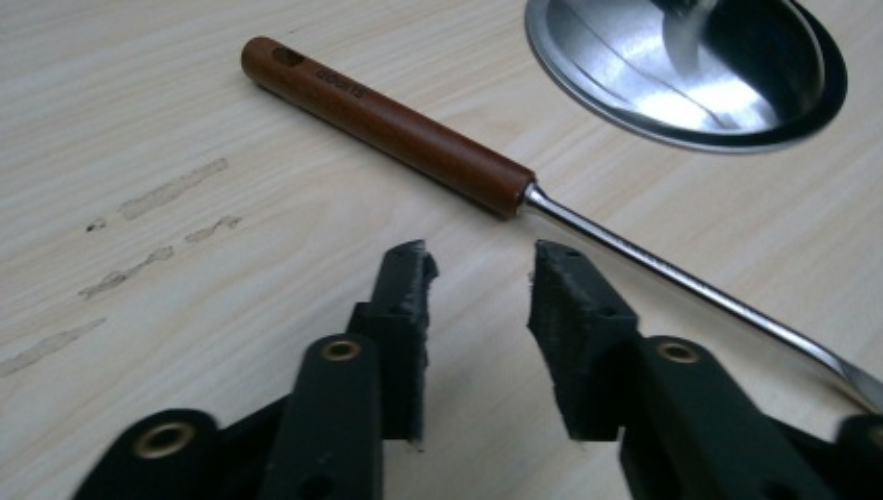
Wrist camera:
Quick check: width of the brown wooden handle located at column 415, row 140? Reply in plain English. It's about 1.7 cm across.
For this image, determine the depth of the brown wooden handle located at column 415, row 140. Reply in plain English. The brown wooden handle located at column 415, row 140 sits about 16.1 cm away.
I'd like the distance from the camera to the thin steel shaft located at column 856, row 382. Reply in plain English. Roughly 13.2 cm from the viewpoint.
